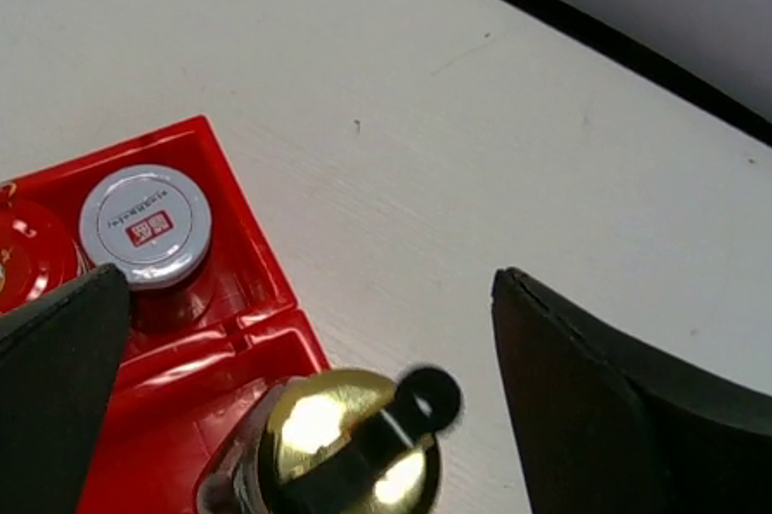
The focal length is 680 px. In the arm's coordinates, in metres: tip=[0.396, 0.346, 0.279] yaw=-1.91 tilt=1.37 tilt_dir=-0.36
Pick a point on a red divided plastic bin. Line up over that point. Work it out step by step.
Red divided plastic bin: pixel (173, 379)
Going straight down, the gripper lands at: (265, 451)
Offset right in the image: about -0.046 m
Offset up in the image: about 0.019 m
Image right, in the arm's axes = (cos(yaw), sin(yaw)) = (cos(-1.91), sin(-1.91)) = (-0.333, -0.943)
Image up, in the arm's axes = (-sin(yaw), cos(yaw)) = (0.943, -0.333)
Move = offset right * image right + offset up * image up = -0.046 * (-0.333, -0.943) + 0.019 * (0.943, -0.333) = (0.033, 0.037) m
Target = tip + move = (0.396, 0.346) + (0.033, 0.037) = (0.429, 0.383) m
Length of the move = sqrt(0.033^2 + 0.037^2) = 0.050 m
Lined up before the move (within 0.02 m)? 0.050 >= 0.02, so no
